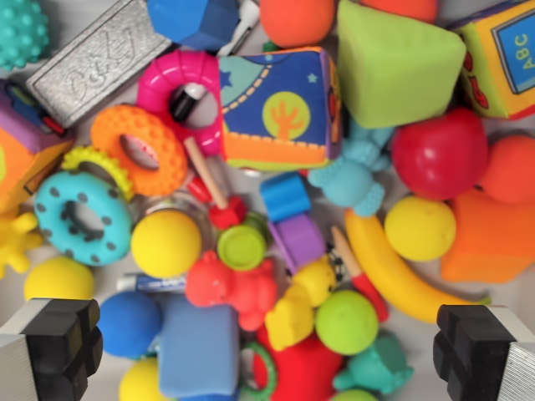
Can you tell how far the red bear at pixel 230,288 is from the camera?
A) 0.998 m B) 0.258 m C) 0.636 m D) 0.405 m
D) 0.405 m
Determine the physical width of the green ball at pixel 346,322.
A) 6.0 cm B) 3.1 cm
A) 6.0 cm
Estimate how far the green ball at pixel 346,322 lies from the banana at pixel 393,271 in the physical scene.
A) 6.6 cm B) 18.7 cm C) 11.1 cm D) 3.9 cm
A) 6.6 cm
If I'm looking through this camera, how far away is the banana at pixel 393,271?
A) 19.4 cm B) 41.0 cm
B) 41.0 cm
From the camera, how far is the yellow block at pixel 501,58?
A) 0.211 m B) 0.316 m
B) 0.316 m
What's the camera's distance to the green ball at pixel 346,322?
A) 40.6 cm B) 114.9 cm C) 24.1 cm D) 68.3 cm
A) 40.6 cm
